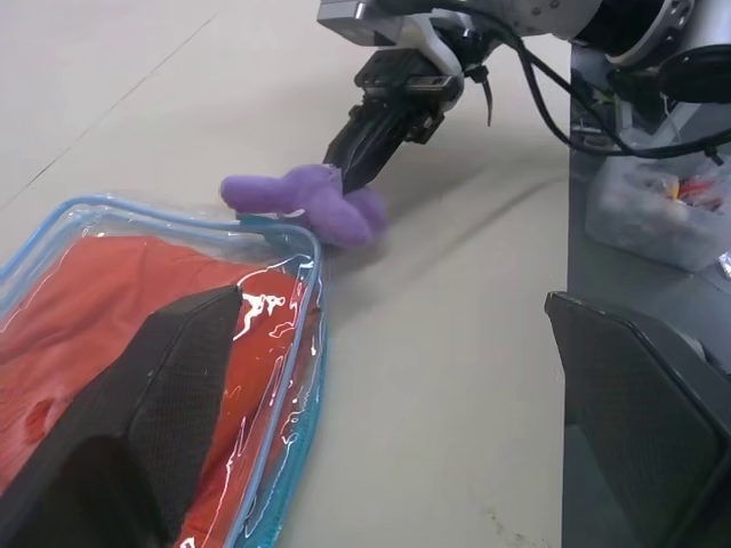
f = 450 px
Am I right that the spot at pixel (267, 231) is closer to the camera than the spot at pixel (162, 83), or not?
yes

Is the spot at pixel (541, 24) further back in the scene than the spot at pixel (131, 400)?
yes

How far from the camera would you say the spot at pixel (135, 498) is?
about 60 millimeters

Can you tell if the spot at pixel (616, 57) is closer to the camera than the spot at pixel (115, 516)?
no

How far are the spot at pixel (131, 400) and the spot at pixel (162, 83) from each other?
about 456 millimeters

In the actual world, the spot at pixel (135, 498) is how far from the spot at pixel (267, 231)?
about 239 millimeters

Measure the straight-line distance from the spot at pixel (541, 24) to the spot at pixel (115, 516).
about 330 millimeters

